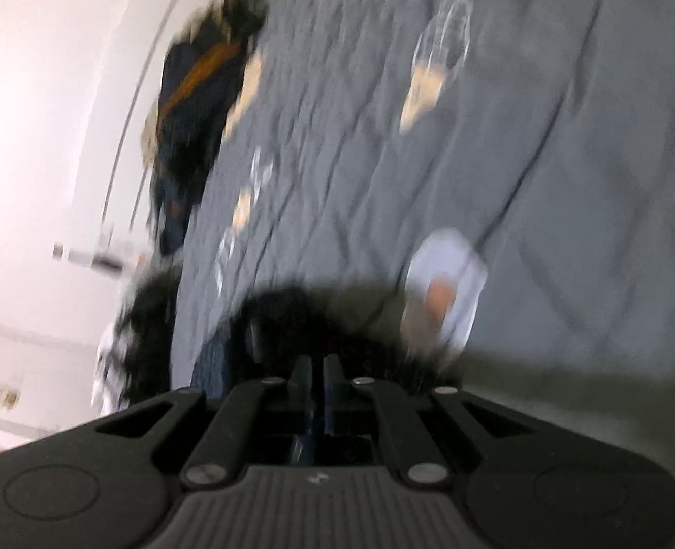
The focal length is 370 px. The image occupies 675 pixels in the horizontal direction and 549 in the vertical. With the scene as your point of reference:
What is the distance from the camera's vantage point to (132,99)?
4.640 ft

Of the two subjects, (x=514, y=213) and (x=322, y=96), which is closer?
(x=514, y=213)

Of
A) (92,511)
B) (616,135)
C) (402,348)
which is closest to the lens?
(92,511)

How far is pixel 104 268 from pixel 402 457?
7.765ft

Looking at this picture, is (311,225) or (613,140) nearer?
(613,140)

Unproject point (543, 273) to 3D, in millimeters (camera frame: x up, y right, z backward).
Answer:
(0, 88, -144)

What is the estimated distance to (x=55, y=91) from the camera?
1.260 metres

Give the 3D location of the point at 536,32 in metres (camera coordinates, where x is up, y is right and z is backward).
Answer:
(0.129, 0.108, -0.151)

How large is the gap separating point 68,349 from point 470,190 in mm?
2773

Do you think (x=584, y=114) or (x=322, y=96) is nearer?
(x=584, y=114)

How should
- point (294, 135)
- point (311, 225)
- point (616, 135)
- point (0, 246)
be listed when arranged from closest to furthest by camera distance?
point (616, 135) < point (311, 225) < point (294, 135) < point (0, 246)

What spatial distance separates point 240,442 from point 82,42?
1.906 m

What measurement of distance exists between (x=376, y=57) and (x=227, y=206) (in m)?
0.386

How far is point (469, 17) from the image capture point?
0.642ft

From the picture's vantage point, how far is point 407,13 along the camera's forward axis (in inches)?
10.22

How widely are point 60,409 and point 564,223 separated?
8.338ft

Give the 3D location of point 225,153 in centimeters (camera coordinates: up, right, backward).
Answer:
(24.3, -22.3, -71.0)

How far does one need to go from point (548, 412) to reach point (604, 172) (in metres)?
0.099

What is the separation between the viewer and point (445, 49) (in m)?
0.215

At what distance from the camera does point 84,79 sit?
1.283 m

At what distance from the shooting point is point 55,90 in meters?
1.257

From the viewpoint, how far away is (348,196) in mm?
296

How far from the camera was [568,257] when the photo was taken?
133mm
